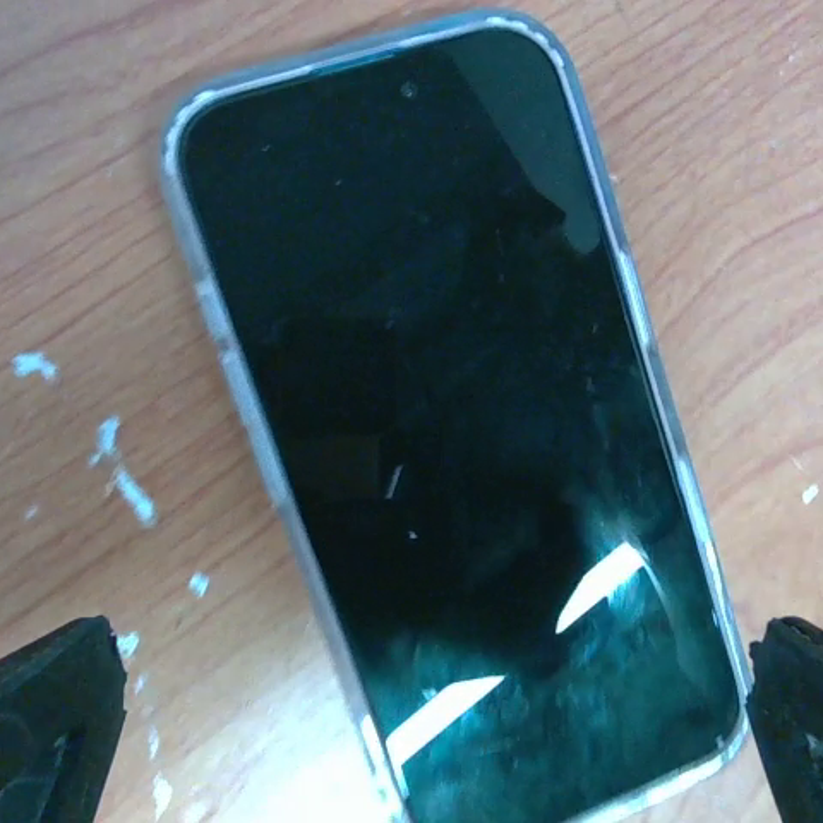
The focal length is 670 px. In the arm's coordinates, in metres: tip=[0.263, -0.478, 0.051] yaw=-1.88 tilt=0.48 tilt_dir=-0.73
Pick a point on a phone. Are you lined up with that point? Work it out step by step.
Phone: pixel (391, 201)
Where the gripper would land: (404, 605)
Offset right in the picture ≈ -0.002 m
Offset up in the picture ≈ 0.073 m
Picture right, in the arm's axes = (cos(yaw), sin(yaw)) = (cos(-1.88), sin(-1.88)) = (-0.304, -0.953)
Picture up, in the arm's axes = (-sin(yaw), cos(yaw)) = (0.953, -0.304)
Move = offset right * picture right + offset up * picture up = -0.002 * (-0.304, -0.953) + 0.073 * (0.953, -0.304) = (0.070, -0.020) m
Target = tip + move = (0.263, -0.478) + (0.070, -0.020) = (0.333, -0.498) m
Length of the move = sqrt(0.070^2 + (-0.020)^2) = 0.073 m
Lined up (within 0.02 m)? 0.073 >= 0.02, so no
